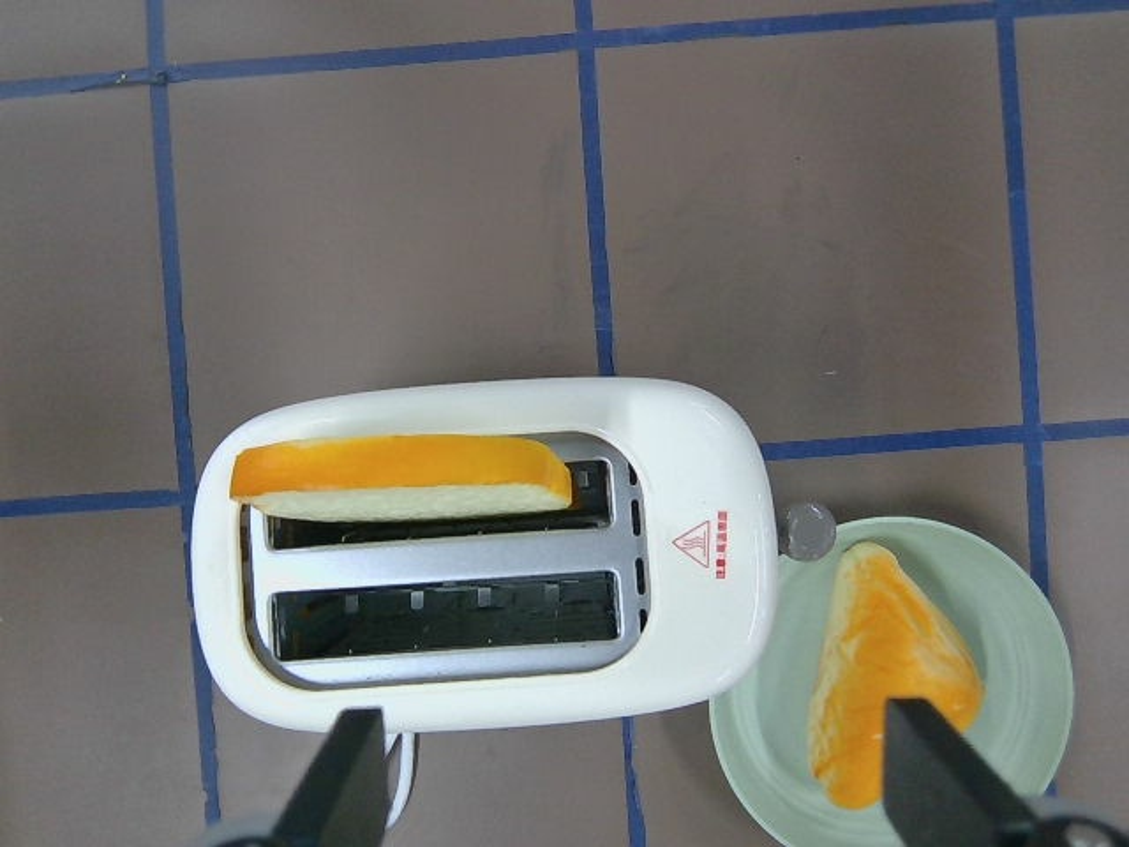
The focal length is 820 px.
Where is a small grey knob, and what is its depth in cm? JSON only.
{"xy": [808, 521], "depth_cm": 32.5}
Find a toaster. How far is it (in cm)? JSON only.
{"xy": [618, 604], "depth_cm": 30.7}
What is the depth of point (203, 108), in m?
0.464
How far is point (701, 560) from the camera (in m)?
0.301
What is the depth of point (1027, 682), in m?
0.460
